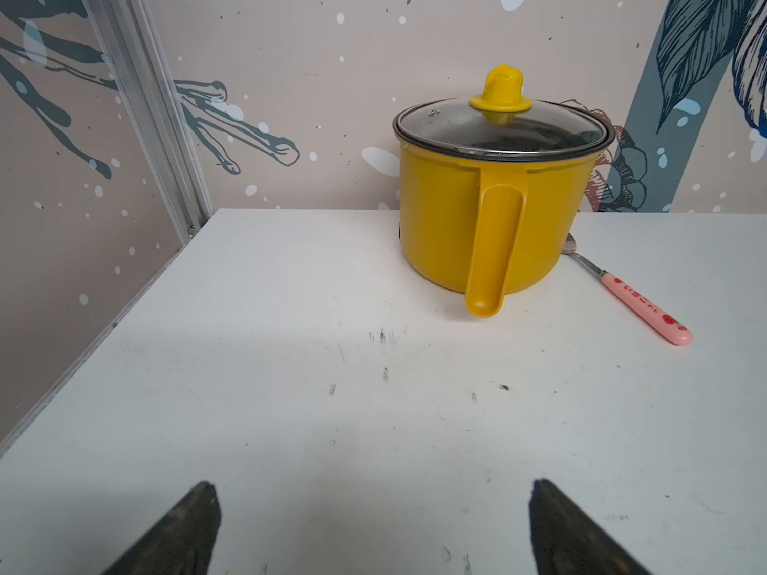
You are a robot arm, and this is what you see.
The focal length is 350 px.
Between the yellow pot and the pink-handled spoon, the one that lies farther from the camera is the pink-handled spoon.
Edge to edge, the yellow pot spans 0.158m.
